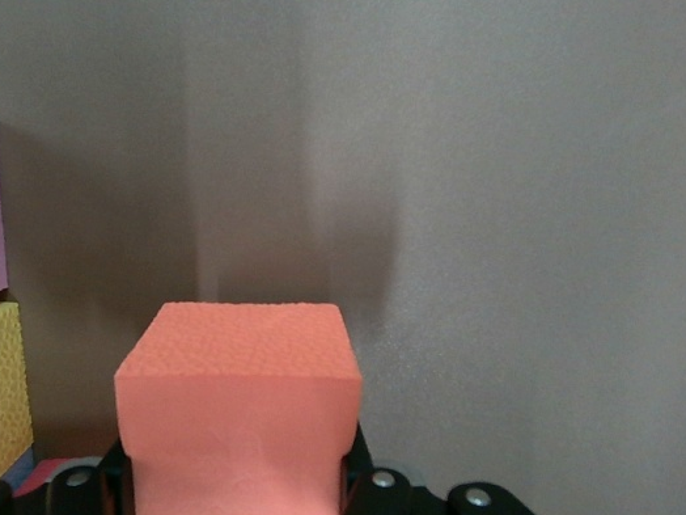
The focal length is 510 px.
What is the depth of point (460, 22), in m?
0.163
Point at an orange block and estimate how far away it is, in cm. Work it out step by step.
Location: (240, 395)
Edges: (121, 435), (352, 435)
Size in the image = 352 - 121 = 231 px
Real size: about 5.6 cm
Depth = focal length * real size / size in the image = 510 * 5.6 / 231 = 12.4 cm
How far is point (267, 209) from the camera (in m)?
0.179
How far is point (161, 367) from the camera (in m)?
0.123
